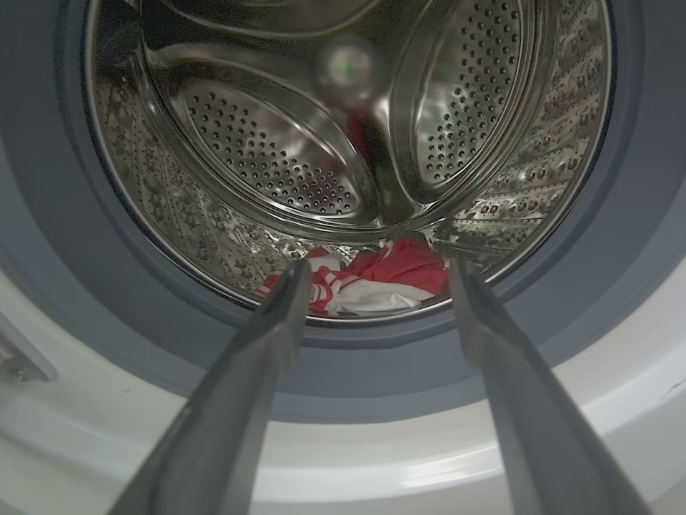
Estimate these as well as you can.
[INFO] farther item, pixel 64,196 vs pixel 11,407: Pixel 11,407.
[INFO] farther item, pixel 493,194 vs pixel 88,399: Pixel 493,194.
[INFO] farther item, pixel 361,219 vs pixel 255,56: Pixel 361,219.
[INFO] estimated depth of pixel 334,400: 9.5 inches.
